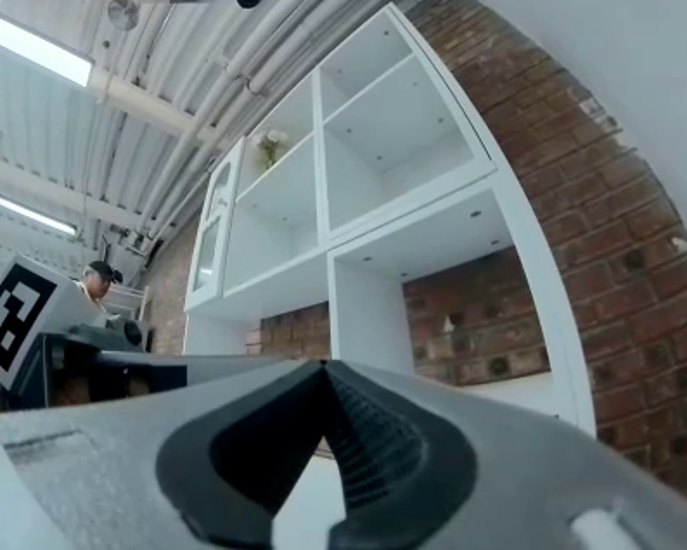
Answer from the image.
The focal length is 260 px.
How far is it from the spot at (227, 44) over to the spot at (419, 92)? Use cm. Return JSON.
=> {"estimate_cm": 166.9}
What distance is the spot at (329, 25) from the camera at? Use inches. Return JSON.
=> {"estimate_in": 38.0}
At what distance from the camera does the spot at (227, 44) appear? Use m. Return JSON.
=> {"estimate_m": 1.233}
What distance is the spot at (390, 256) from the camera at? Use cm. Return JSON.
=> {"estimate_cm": 44.9}
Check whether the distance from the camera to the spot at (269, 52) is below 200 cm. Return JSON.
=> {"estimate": true}
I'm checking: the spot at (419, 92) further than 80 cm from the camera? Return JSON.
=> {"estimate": false}
